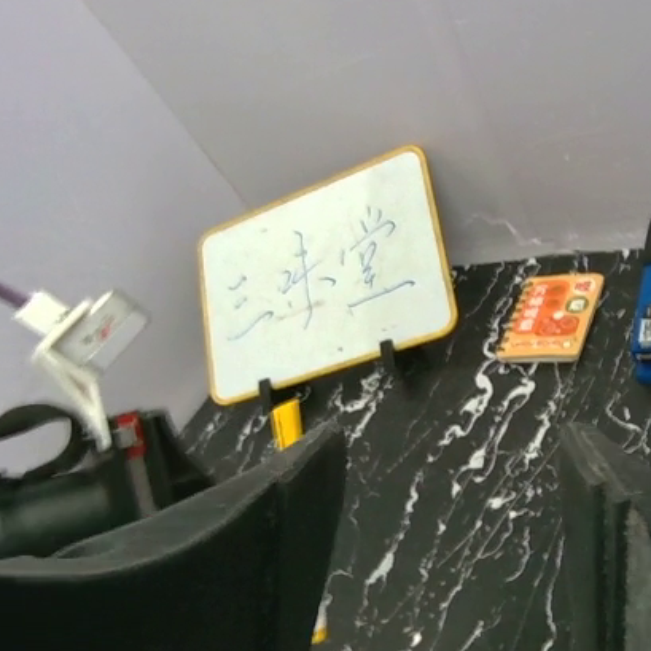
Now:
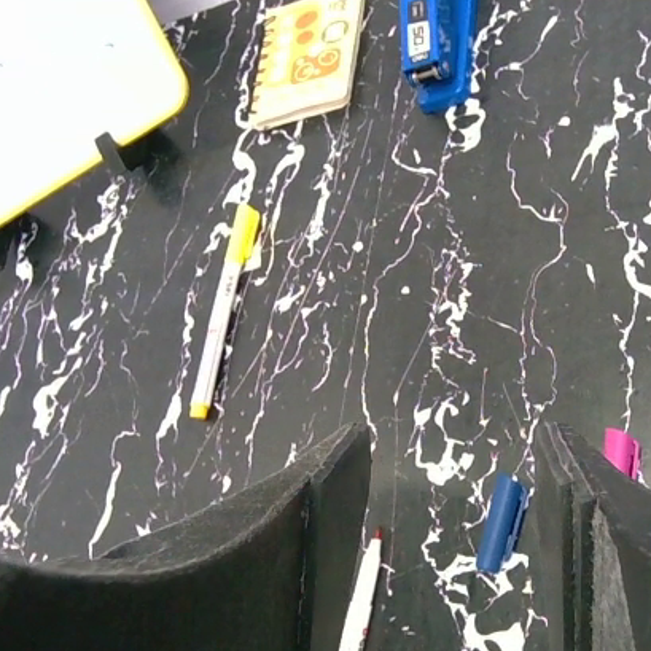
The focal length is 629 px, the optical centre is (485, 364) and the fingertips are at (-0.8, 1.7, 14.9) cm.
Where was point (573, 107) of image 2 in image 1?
out of view
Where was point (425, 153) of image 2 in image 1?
[635, 413]
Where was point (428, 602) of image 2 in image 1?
out of view
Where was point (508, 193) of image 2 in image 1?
out of view
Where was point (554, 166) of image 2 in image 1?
out of view
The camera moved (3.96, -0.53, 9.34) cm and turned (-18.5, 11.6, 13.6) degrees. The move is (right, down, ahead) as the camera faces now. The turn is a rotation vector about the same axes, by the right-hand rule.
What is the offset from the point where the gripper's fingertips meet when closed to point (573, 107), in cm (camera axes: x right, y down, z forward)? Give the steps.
Same point in image 1: out of view, so can't triangulate
Depth ≈ 34.0 cm
Right of the camera = (x - centre x) * depth / focal length = (573 - 485) * 34.0 / 629 = 4.8 cm
Down from the camera = (y - centre y) * depth / focal length = (107 - 364) * 34.0 / 629 = -13.9 cm
Offset = (right, down, depth) - fingertips = (4.8, -13.9, 34.0) - (-0.8, 1.7, 14.9) = (5.6, -15.6, 19.1) cm
If I closed now, would that point be between the fingertips? no
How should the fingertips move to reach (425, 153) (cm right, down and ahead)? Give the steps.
Same point in image 1: (635, 413)
Lens distortion: small
Corrected for the turn = (635, 413) rotated by (18.5, -11.6, -13.6) degrees = (491, 187)
Shift in x = 491 - 425 = 66 px
Pixels from centre = 491 - 485 = 6 px
Depth = (focal length * move right - pixels from centre * move ahead) / shift = (629 * 3.96 - 6 * 9.34) / 66 = (2490.84 - 56.04) / 66 = 2434.8 / 66 = 36.9 cm
Right of the camera = (x - centre x) * depth / focal length = (425 - 485) * 36.9 / 629 = -3.5 cm
Down from the camera = (y - centre y) * depth / focal length = (153 - 364) * 36.9 / 629 = -12.4 cm
Offset = (right, down, depth) - fingertips = (-3.5, -12.4, 36.9) - (-0.8, 1.7, 14.9) = (-2.7, -14.1, 22.0) cm
If I closed now, would that point be between the fingertips? no
